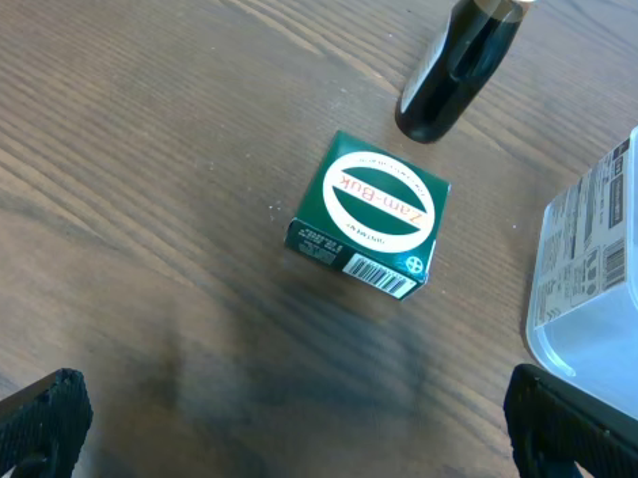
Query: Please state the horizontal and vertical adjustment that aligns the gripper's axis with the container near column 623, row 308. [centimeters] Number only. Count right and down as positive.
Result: [+12.2, +2.1]
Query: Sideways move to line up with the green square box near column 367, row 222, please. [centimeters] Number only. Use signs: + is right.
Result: +3.7
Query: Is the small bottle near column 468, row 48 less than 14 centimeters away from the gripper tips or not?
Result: Nope
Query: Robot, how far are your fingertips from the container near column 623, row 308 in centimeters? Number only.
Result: 13.8
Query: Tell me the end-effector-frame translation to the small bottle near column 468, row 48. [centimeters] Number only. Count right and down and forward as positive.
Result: [+8.9, -6.0, +16.2]
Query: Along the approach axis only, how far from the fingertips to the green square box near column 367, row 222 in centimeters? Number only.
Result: 11.2
